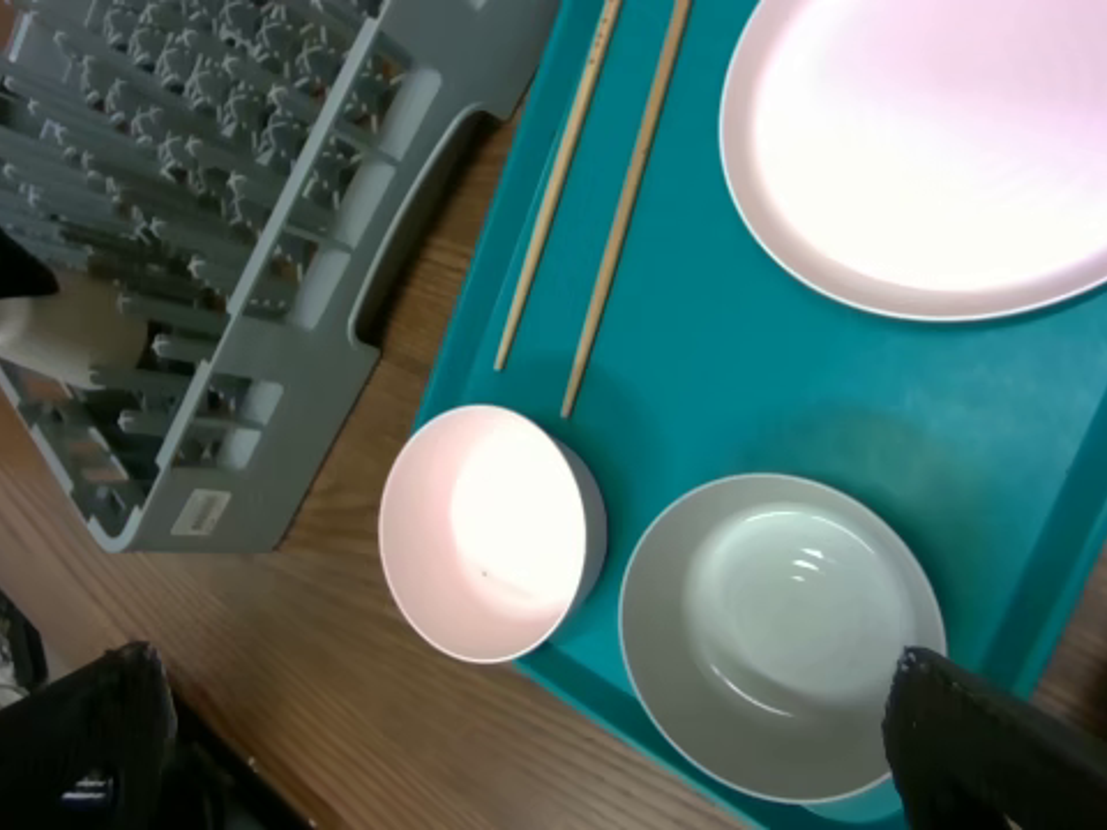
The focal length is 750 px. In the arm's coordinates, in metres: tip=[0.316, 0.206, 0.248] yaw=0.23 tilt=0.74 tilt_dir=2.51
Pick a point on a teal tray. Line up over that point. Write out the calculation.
Teal tray: pixel (979, 425)
Going straight down, the gripper lands at: (835, 552)
Error right in the picture ≈ 0.054 m
Error up in the picture ≈ 0.051 m
Picture right, in the arm's axes = (cos(yaw), sin(yaw)) = (cos(0.23), sin(0.23)) = (0.974, 0.228)
Picture up, in the arm's axes = (-sin(yaw), cos(yaw)) = (-0.228, 0.974)
Move = error right * picture right + error up * picture up = 0.054 * (0.974, 0.228) + 0.051 * (-0.228, 0.974) = (0.041, 0.062) m
Target = tip + move = (0.316, 0.206) + (0.041, 0.062) = (0.357, 0.268) m
Length of the move = sqrt(0.041^2 + 0.062^2) = 0.074 m
Lined up before the move (within 0.02 m)? 0.074 >= 0.02, so no
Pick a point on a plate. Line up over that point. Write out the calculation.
Plate: pixel (979, 148)
Going straight down, the gripper lands at: (835, 552)
Error right in the picture ≈ 0.060 m
Error up in the picture ≈ 0.161 m
Picture right, in the arm's axes = (cos(yaw), sin(yaw)) = (cos(0.23), sin(0.23)) = (0.974, 0.228)
Picture up, in the arm's axes = (-sin(yaw), cos(yaw)) = (-0.228, 0.974)
Move = error right * picture right + error up * picture up = 0.060 * (0.974, 0.228) + 0.161 * (-0.228, 0.974) = (0.022, 0.170) m
Target = tip + move = (0.316, 0.206) + (0.022, 0.170) = (0.338, 0.376) m
Length of the move = sqrt(0.022^2 + 0.170^2) = 0.171 m
Lined up before the move (within 0.02 m)? 0.171 >= 0.02, so no
